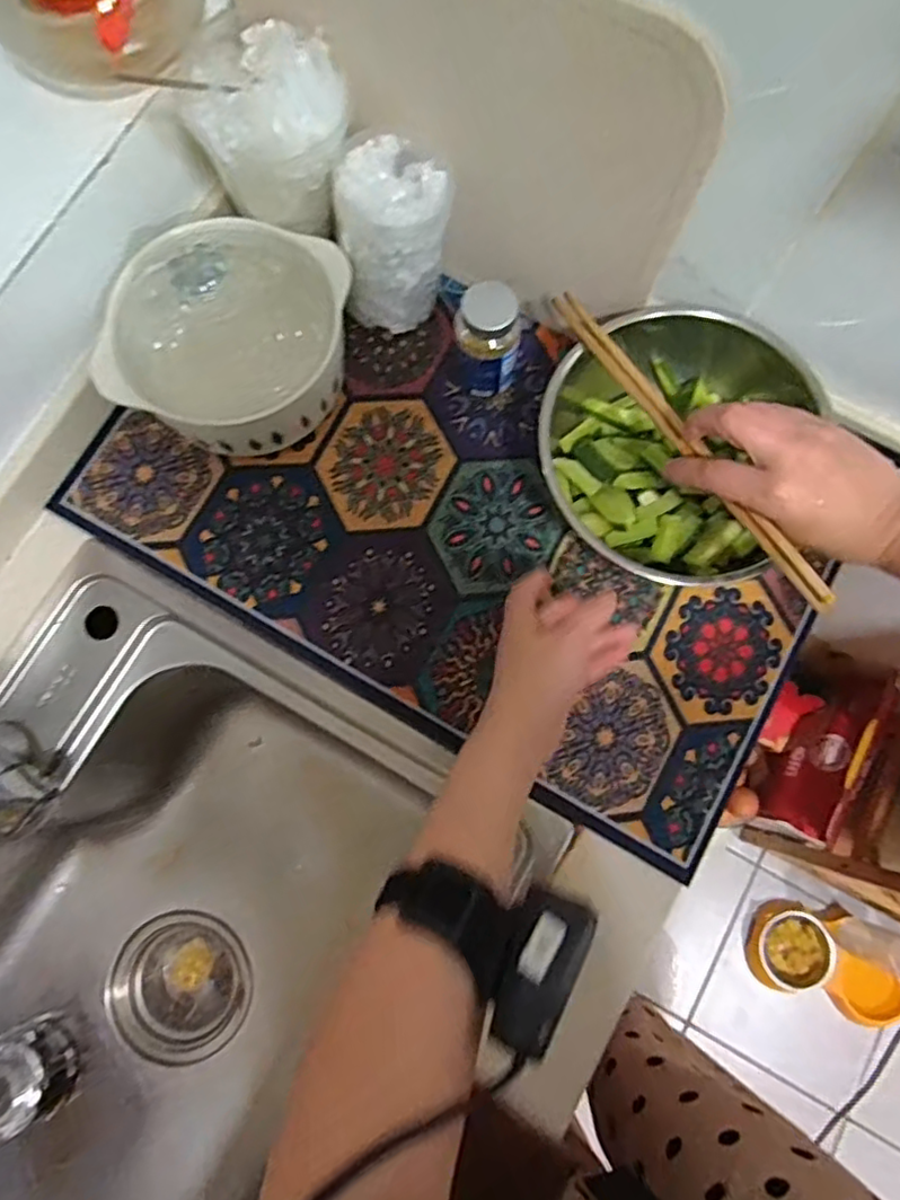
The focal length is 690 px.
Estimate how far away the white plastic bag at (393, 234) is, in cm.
54.5
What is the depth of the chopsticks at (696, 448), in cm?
46.7
